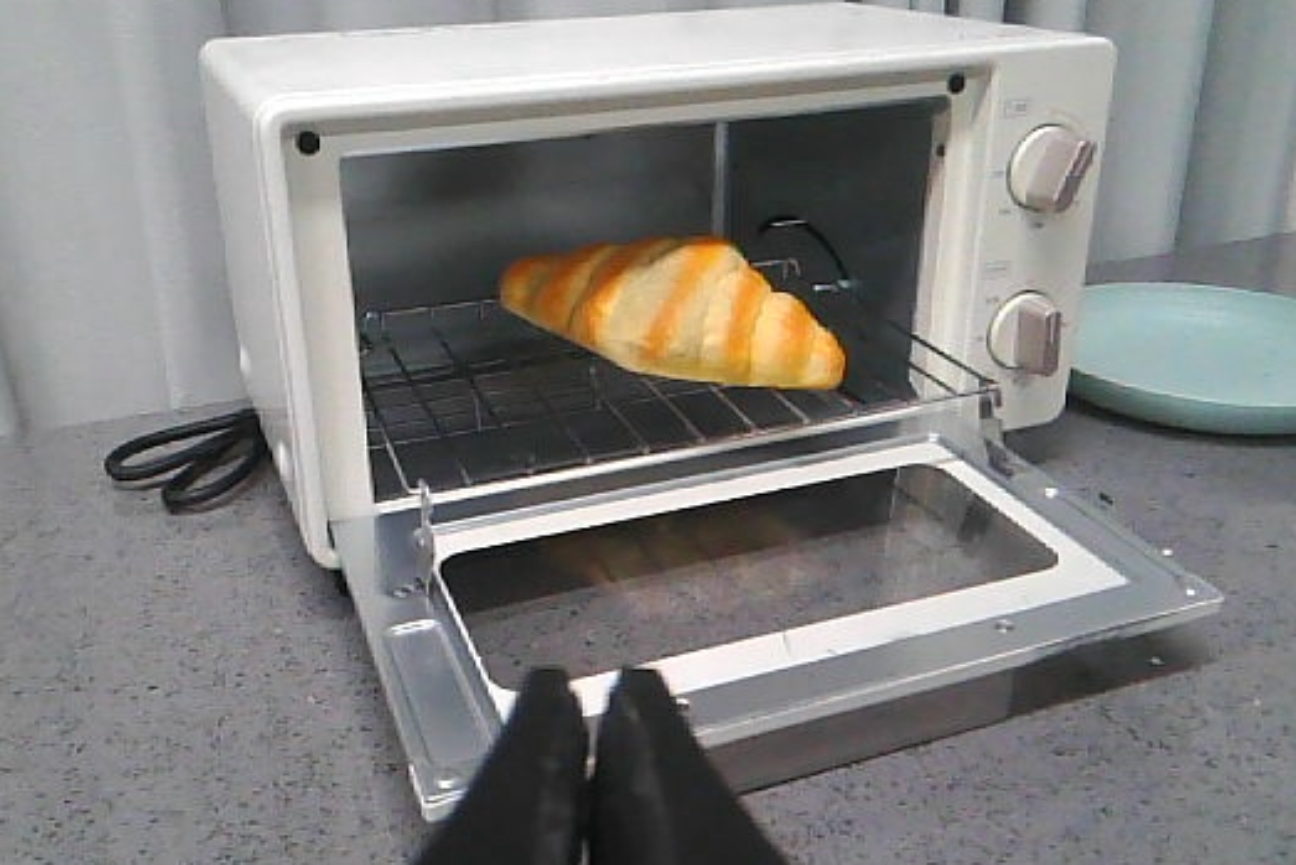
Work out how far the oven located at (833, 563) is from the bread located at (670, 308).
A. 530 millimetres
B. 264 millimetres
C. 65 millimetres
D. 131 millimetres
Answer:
D
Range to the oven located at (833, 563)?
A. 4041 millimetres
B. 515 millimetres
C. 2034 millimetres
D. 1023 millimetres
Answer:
B
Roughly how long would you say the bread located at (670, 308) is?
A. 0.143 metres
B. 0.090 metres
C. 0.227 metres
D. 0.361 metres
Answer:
A
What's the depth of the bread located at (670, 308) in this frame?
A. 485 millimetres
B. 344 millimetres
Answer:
A
